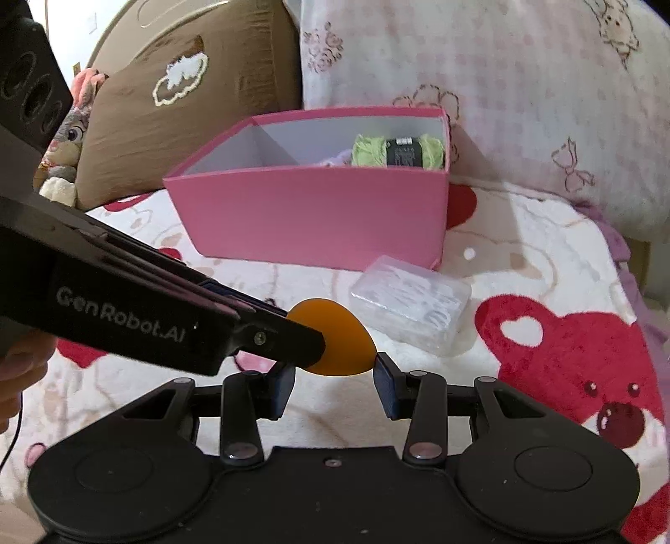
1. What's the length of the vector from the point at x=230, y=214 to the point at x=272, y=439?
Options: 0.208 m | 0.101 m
0.208 m
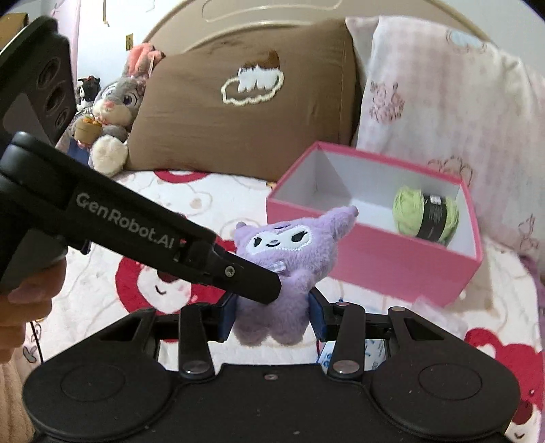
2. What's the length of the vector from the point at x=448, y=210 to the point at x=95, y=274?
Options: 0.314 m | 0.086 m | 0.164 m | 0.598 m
0.598 m
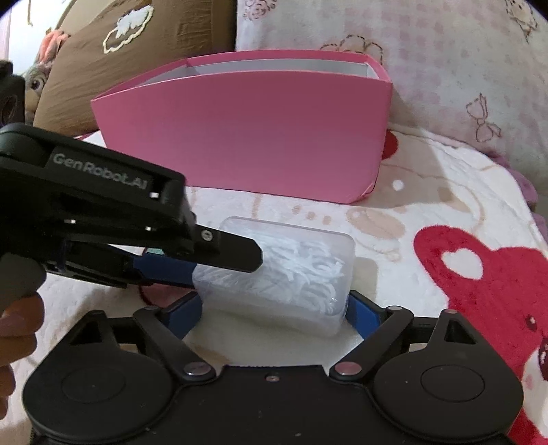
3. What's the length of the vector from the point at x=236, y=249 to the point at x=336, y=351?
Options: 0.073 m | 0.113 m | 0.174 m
0.073 m
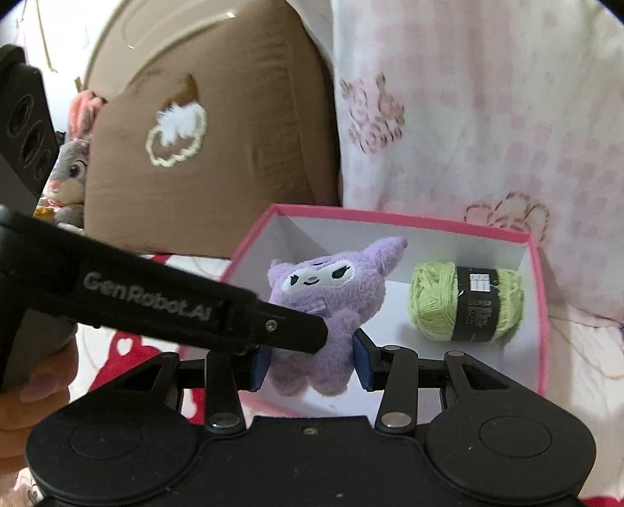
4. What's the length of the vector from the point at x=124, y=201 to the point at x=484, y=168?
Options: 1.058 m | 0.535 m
0.535 m
